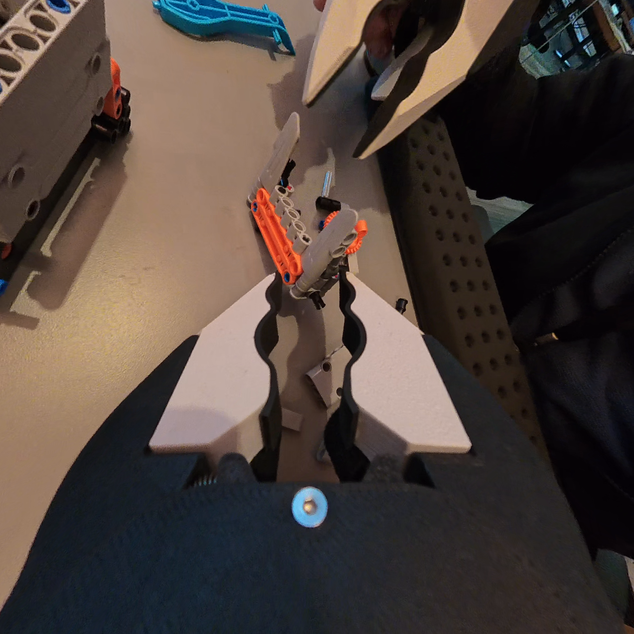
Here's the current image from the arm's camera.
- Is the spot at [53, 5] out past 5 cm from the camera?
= yes
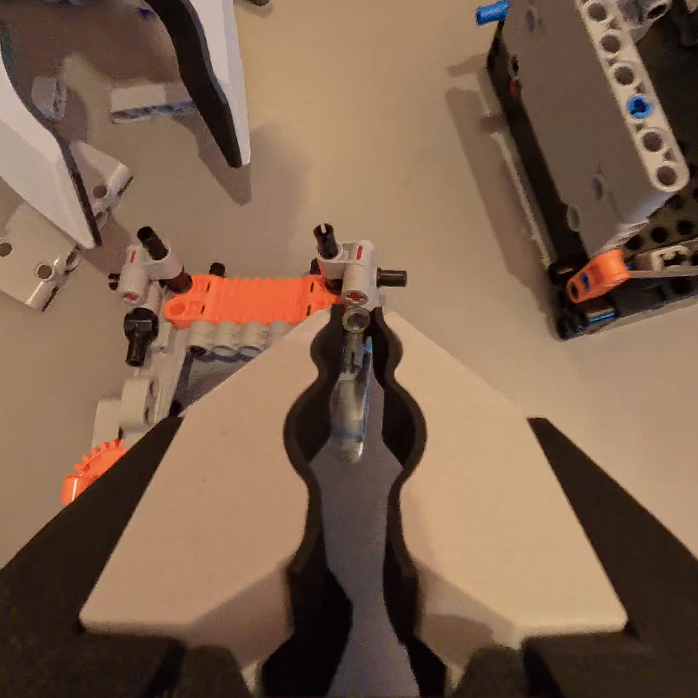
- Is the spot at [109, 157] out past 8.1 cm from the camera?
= yes
